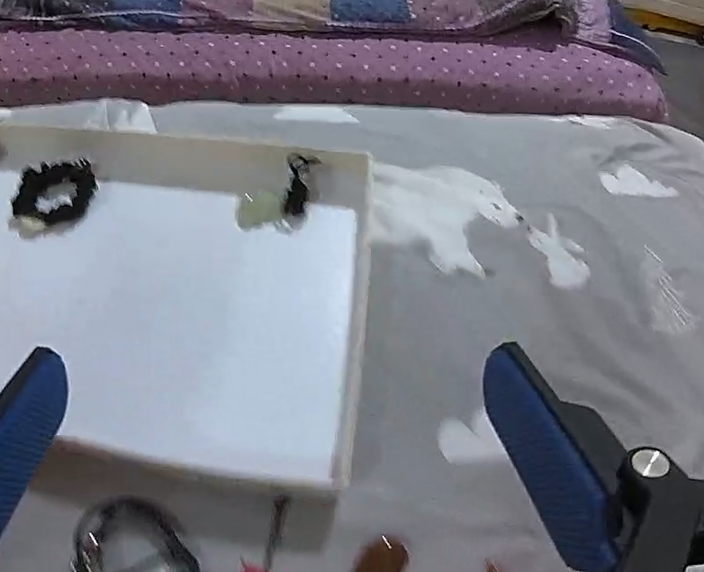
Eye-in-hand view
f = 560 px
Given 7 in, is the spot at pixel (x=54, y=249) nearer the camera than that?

No

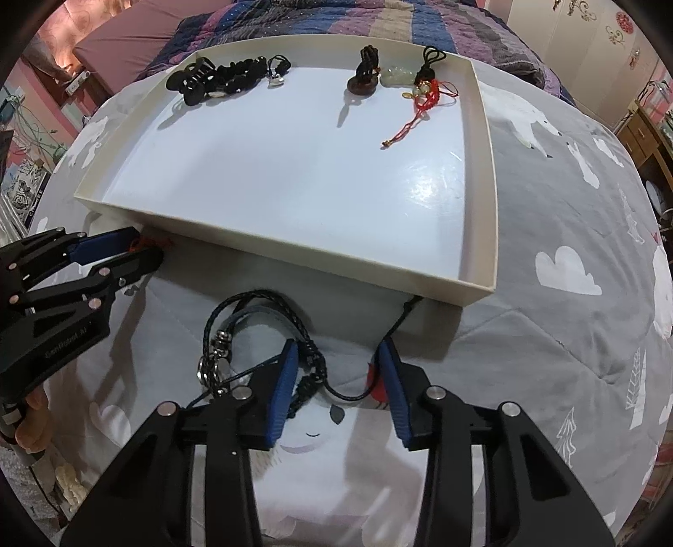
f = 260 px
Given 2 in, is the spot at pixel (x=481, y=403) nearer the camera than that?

No

